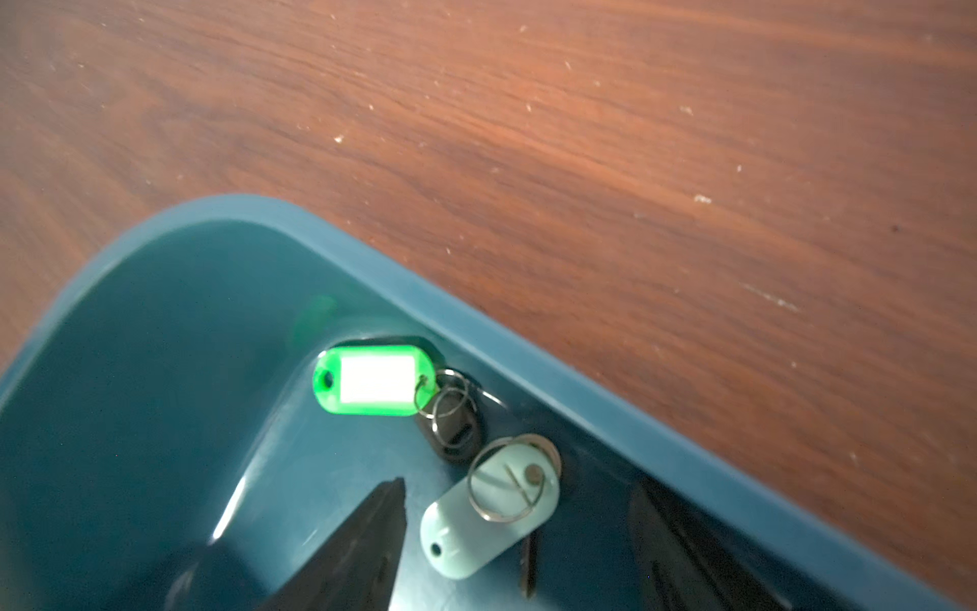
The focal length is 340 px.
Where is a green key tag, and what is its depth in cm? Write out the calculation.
Position in the image: (368, 380)
Endpoints: (312, 381), (435, 381)
Span in the image = 435 - 312 = 123 px
Actual span ≈ 4.3 cm
Distance = focal length · actual span / span in the image = 340 · 4.3 / 123 = 11.9 cm
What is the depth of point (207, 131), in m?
0.18
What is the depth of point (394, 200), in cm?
14.6
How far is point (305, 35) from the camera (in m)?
0.18
